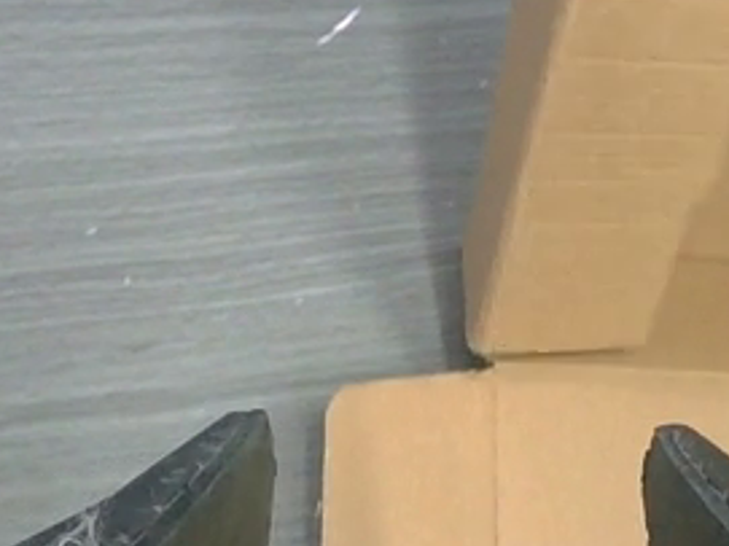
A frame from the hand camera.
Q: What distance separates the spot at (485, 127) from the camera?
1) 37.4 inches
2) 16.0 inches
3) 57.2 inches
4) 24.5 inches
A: 2
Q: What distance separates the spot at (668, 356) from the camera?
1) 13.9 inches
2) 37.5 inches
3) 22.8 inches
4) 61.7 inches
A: 1
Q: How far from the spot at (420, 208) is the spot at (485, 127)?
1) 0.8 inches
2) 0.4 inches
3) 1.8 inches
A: 3
